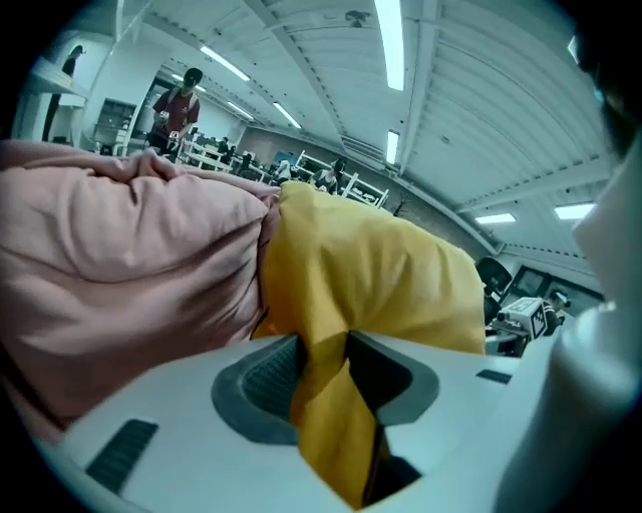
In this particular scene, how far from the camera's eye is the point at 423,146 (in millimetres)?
2212

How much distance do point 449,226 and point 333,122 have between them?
4339 mm

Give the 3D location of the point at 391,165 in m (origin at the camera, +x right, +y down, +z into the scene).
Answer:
(1.968, -2.630, 3.557)

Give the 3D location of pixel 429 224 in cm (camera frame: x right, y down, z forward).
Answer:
(323.2, -105.9, 385.0)

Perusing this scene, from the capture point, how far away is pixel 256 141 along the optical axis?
4465 mm

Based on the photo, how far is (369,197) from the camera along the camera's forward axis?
155.39 inches

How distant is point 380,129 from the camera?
2.529 m

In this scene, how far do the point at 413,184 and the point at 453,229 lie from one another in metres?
1.846

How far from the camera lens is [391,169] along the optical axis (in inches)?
144.87

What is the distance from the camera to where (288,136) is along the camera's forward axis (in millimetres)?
4282

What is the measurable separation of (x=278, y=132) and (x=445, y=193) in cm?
572.8

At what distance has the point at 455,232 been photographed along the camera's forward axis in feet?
11.948

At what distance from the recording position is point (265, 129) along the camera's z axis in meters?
4.415

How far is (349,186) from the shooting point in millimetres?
3976

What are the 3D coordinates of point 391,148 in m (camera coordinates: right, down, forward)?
(1.412, -2.226, 2.436)
